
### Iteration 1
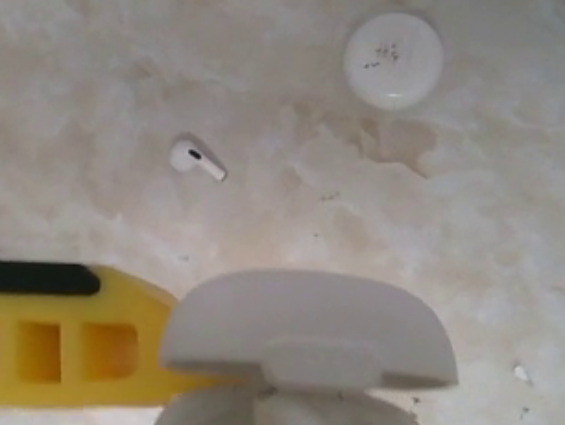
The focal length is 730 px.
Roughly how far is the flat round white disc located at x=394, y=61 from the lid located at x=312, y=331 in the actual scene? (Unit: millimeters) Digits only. 287
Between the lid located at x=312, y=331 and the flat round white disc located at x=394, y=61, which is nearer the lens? lid

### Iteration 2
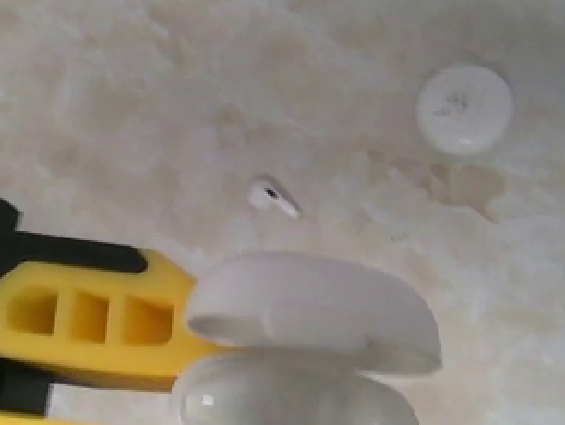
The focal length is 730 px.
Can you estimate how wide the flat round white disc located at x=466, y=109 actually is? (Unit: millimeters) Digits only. 49
